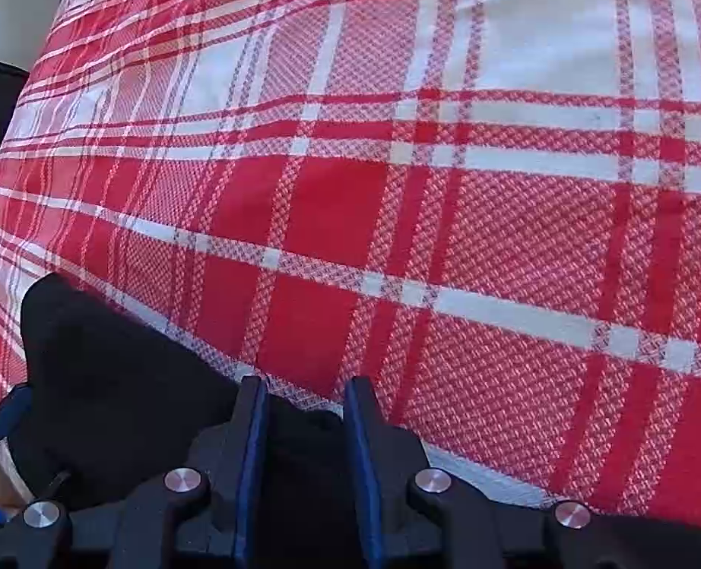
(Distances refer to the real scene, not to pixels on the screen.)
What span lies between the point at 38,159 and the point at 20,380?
7.72 inches

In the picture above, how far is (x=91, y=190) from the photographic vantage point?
266 mm

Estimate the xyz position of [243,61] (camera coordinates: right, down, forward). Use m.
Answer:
(-0.048, -0.104, 0.195)

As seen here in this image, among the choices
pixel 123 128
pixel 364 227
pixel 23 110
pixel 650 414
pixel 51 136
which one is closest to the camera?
pixel 650 414

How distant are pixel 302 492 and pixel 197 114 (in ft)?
0.59

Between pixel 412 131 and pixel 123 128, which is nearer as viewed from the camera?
pixel 412 131

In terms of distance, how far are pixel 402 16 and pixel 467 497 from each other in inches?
5.84

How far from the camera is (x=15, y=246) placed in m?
0.32

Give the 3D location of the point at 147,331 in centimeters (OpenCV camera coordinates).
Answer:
(-8.2, 2.0, 17.8)

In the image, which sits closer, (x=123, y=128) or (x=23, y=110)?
(x=123, y=128)

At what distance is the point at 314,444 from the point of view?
0.411 ft

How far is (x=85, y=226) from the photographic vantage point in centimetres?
25.9

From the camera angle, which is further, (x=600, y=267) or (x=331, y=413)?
(x=331, y=413)

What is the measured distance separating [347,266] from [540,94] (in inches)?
3.01

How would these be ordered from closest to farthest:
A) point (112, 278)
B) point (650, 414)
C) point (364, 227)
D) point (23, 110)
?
1. point (650, 414)
2. point (364, 227)
3. point (112, 278)
4. point (23, 110)

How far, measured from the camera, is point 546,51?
4.47 inches

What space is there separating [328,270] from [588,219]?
0.259 ft

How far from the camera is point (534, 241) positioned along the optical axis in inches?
4.39

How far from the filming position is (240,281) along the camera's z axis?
0.17 meters

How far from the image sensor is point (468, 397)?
0.375 ft

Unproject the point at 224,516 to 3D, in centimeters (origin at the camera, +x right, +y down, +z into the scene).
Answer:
(-2.0, 4.0, 7.1)

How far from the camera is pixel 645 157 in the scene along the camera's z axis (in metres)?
0.10

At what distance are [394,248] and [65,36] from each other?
1.565ft
